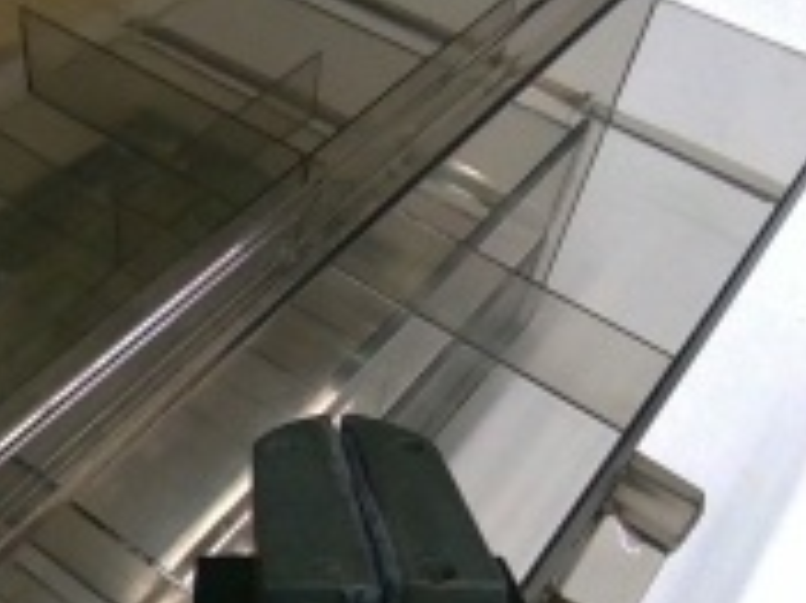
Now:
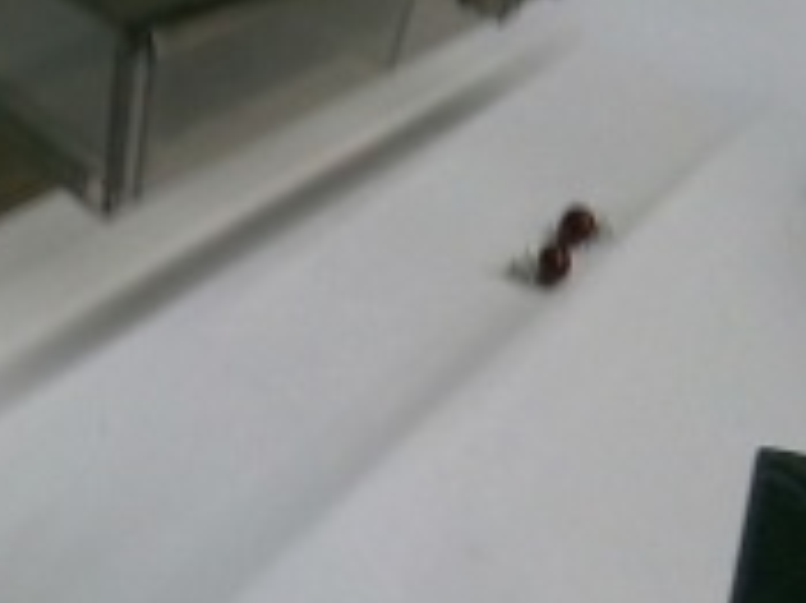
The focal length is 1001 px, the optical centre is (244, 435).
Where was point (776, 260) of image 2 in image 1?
out of view
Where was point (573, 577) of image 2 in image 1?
out of view
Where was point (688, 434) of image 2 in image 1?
out of view
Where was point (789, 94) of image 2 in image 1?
out of view
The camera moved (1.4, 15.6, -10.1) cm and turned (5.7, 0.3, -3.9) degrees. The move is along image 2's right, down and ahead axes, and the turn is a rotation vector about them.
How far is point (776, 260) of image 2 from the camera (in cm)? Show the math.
In image 1: out of view, so can't triangulate
Estimated depth ≈ 29.0 cm
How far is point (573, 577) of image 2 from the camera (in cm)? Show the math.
In image 1: out of view, so can't triangulate
Estimated depth ≈ 20.3 cm
